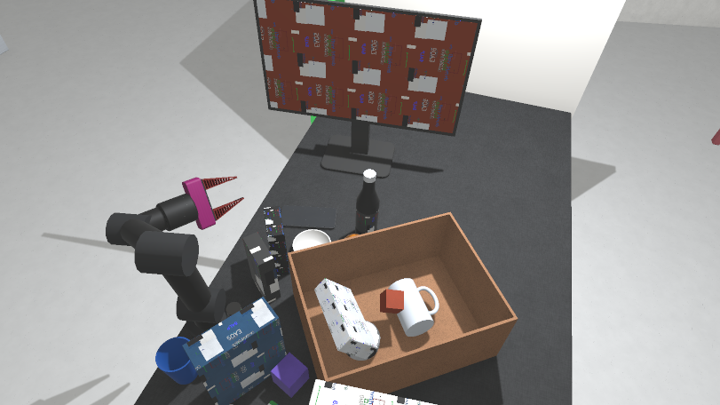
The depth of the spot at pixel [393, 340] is 105 centimeters.
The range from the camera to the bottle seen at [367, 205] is 114 centimeters.
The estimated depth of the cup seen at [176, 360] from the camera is 98 centimeters.
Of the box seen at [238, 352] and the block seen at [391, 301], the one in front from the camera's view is the box.
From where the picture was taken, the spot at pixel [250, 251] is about 101 centimeters away.
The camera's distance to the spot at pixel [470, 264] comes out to 105 centimeters.
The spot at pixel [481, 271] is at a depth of 100 centimeters.
